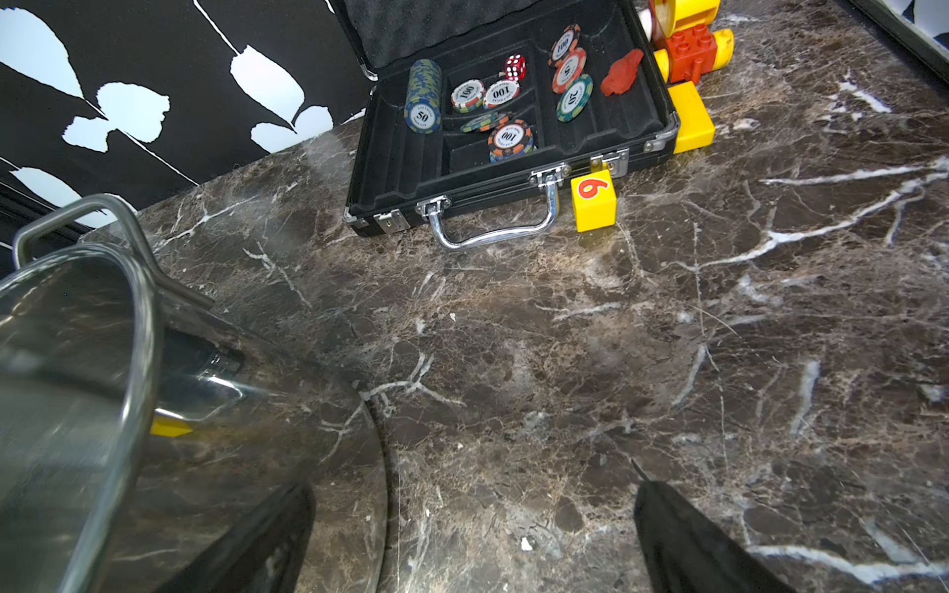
- For a student exercise: find the displacement, in the gripper frame, from the fingertips to the yellow cube at (594, 194).
(a) 0.09 m to the left, 0.05 m up and 0.18 m forward (b) 0.09 m to the right, 0.05 m up and 0.18 m forward (c) 0.09 m to the right, 0.05 m down and 0.18 m forward (d) 0.09 m to the left, 0.05 m down and 0.18 m forward
- b
